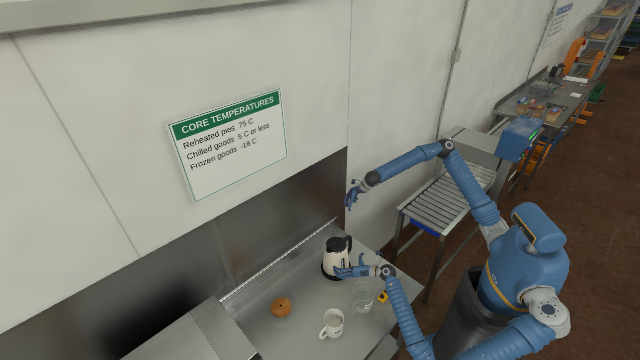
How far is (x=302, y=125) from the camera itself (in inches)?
58.35

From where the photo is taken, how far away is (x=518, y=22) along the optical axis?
302.9cm

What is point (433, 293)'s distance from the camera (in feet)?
8.73

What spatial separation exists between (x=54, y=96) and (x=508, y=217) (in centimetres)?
391.9

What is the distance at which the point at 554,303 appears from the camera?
1.21 m

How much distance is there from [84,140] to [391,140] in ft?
5.88

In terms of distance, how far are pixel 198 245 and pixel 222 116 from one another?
0.59 meters

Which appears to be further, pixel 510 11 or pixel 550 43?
pixel 550 43

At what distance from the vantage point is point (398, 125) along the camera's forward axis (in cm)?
216.7

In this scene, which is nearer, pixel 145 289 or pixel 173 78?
pixel 173 78

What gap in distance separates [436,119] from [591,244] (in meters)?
2.18

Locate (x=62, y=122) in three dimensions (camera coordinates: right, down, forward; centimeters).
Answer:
(-70.9, -15.8, 82.4)

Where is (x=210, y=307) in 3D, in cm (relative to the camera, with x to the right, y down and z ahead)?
(-48.3, 56.2, 132.0)

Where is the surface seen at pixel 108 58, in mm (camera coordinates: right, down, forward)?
(-591, -340, 838)

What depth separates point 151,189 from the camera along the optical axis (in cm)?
108.0

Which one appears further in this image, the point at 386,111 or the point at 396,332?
the point at 396,332

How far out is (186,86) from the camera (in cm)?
101.7

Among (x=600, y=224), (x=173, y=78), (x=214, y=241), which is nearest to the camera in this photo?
(x=173, y=78)

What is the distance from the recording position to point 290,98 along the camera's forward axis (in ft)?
4.45

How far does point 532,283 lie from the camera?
50.62 inches

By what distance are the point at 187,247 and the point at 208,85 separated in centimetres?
69.1

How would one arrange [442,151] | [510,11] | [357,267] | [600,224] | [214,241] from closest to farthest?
[214,241] → [357,267] → [442,151] → [510,11] → [600,224]

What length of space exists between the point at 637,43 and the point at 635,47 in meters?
0.10
